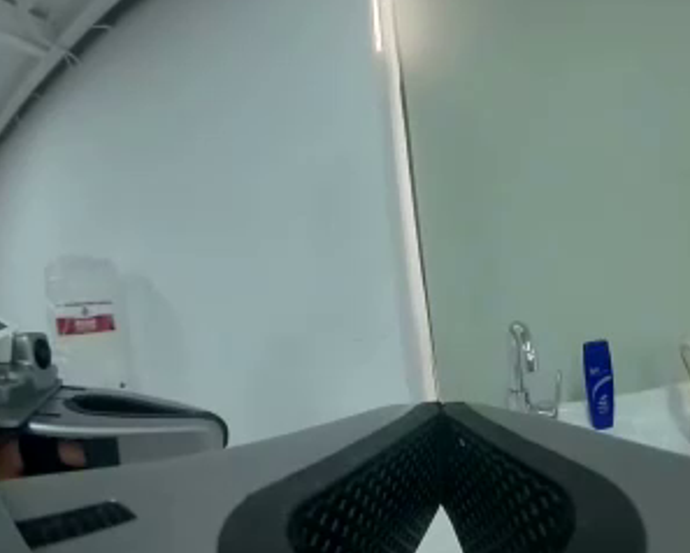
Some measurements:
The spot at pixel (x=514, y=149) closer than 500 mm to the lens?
No.
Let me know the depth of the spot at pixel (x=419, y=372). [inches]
33.9 in.
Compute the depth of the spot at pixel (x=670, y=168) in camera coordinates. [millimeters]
605 mm.
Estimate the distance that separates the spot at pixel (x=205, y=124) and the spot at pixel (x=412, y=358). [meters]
0.968 m.
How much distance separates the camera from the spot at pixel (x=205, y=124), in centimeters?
110.8 cm.
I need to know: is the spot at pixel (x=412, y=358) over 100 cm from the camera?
No.
